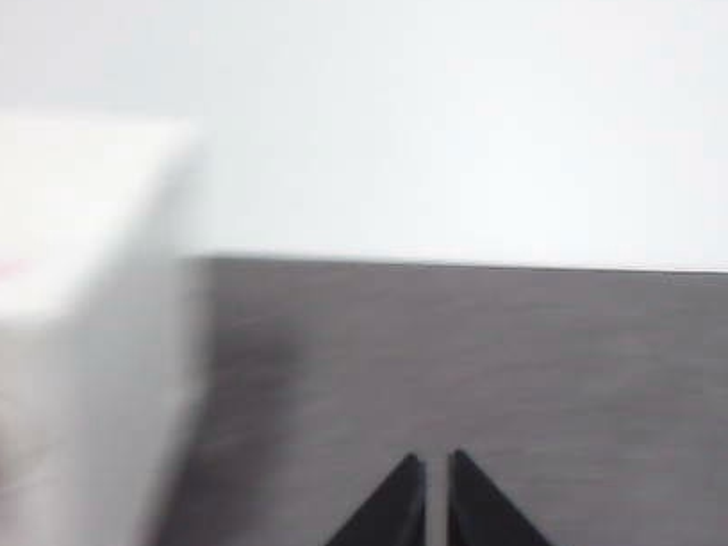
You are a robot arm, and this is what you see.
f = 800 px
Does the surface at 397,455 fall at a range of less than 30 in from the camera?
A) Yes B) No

A)

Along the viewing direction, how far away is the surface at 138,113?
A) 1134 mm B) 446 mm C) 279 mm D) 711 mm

D)

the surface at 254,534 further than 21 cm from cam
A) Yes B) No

A)

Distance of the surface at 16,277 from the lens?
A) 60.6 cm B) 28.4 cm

B)

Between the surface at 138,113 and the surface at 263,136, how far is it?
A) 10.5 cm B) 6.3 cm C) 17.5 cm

A)

